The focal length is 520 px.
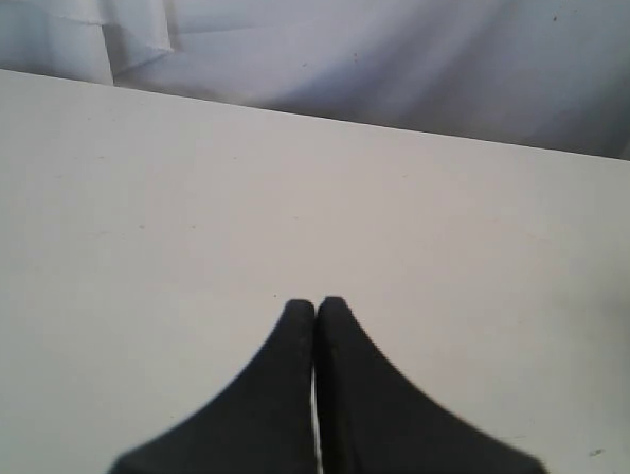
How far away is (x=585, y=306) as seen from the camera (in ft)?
1.389

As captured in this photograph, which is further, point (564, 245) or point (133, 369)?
point (564, 245)

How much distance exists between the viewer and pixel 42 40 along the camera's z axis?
694 mm

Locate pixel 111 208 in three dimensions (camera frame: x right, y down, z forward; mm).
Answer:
(-178, -25, 457)

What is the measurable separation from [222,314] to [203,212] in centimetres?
12.9

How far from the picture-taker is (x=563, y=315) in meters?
0.412

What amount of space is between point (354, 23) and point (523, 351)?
490mm

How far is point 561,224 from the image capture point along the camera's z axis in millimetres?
523

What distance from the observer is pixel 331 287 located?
0.406 meters

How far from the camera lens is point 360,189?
21.08 inches

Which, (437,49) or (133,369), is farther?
(437,49)

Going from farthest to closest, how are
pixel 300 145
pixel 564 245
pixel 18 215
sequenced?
pixel 300 145, pixel 564 245, pixel 18 215

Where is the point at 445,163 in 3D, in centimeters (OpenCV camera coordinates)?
(15.2, -8.5, 60.7)

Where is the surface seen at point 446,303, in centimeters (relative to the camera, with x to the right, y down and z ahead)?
(10.2, 5.1, 40.7)

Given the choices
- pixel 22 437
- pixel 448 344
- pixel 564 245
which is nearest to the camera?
pixel 22 437

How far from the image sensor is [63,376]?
315 mm

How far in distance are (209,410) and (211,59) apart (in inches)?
28.56

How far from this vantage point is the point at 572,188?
23.17 inches

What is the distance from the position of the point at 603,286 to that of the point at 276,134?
37.5 cm

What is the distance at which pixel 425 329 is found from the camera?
1.252ft

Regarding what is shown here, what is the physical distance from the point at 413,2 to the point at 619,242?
386 millimetres

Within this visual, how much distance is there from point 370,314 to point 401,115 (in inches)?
18.03
